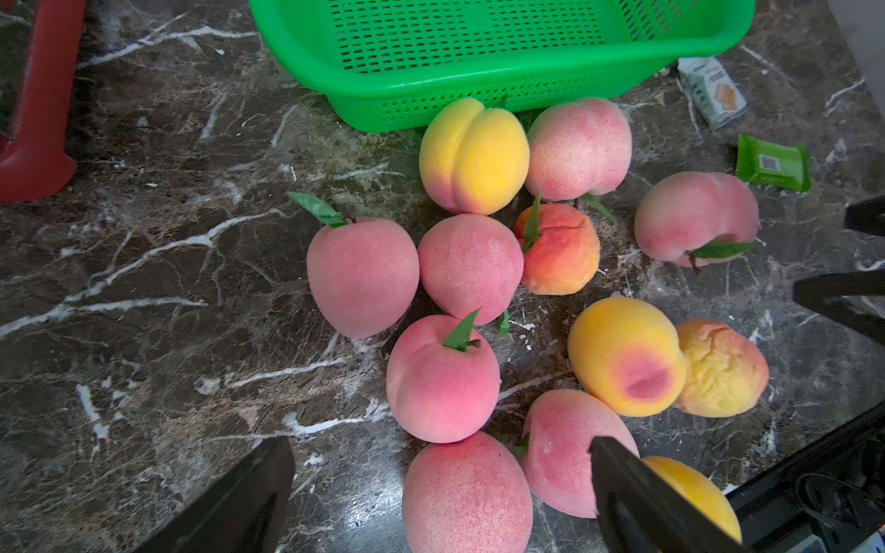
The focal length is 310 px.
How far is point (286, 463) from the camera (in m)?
0.093
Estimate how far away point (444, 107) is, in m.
0.238
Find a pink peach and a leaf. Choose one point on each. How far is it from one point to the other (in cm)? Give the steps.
Pink peach: pixel (468, 250), depth ≈ 20.4 cm
Leaf: pixel (315, 206), depth ≈ 19.8 cm
Difference in the image plane ≈ 10.2 cm
Depth difference = 20.4 − 19.8 = 0.6 cm
Distance = √(difference in the image plane² + depth difference²) = √(10.2² + 0.6²) = 10.2 cm
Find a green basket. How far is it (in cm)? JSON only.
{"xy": [394, 58], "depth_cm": 28.6}
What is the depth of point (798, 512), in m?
0.291
